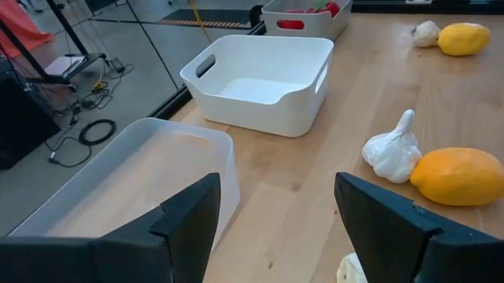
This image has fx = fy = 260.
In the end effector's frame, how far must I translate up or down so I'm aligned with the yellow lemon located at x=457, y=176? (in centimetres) down 4.7
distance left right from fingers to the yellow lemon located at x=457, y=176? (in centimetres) right 16.8
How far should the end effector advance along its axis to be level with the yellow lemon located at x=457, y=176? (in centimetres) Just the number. 10.2
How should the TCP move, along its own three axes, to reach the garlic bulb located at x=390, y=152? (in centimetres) right 12.9; down 4.1; forward 14.5
